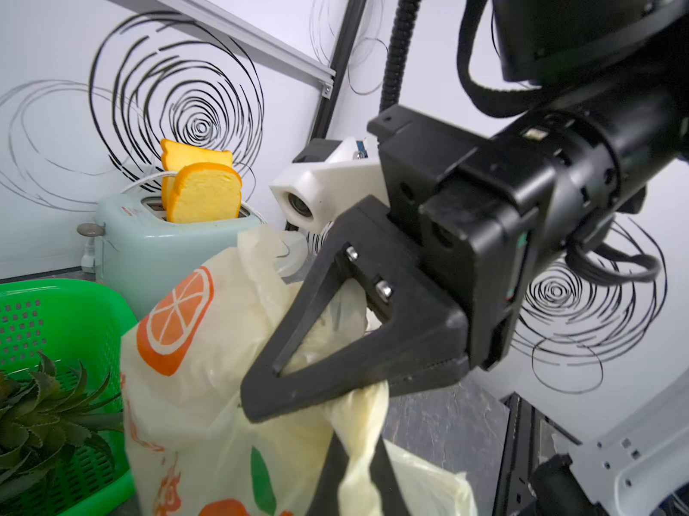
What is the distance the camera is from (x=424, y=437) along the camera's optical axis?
1.535 feet

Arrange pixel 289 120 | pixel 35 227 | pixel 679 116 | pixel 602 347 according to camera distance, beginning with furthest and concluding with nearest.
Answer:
pixel 289 120 > pixel 602 347 > pixel 35 227 > pixel 679 116

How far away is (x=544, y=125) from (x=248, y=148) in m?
0.696

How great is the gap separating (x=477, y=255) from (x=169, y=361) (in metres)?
0.125

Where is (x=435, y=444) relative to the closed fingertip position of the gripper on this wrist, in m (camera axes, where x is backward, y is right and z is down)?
(-0.368, 0.146, 0.235)

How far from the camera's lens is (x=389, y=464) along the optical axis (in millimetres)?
68

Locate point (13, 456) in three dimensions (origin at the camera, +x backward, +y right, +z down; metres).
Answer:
(-0.234, -0.259, 0.146)

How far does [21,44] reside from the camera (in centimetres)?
37.9

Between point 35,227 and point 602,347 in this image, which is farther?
point 602,347

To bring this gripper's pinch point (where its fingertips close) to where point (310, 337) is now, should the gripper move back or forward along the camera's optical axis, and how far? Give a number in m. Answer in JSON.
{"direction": "forward", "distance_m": 0.020}

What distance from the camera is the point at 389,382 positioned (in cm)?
9.8

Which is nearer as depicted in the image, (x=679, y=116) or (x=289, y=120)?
(x=679, y=116)

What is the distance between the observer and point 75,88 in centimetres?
43.3

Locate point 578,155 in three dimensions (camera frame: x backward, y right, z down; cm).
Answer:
(-9.5, 7.9, -3.2)

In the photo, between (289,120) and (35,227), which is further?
(289,120)

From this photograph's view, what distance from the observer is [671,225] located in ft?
1.499

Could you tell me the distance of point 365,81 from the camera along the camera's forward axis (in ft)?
2.387

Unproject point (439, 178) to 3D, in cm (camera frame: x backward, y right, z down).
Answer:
(-7.9, 2.7, -2.1)

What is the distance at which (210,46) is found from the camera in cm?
53.2

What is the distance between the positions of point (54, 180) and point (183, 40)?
0.292 metres

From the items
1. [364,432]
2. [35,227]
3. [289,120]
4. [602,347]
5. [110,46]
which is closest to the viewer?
[364,432]

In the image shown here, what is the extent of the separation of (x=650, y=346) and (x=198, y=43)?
94.9cm

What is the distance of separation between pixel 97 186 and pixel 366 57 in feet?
2.058

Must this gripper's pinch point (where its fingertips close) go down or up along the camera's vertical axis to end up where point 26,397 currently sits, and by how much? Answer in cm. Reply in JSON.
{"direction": "down", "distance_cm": 6.3}

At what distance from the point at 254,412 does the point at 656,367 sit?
72.6 centimetres

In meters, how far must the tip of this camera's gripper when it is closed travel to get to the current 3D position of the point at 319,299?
0.043

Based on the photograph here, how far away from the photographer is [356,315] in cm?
11.9
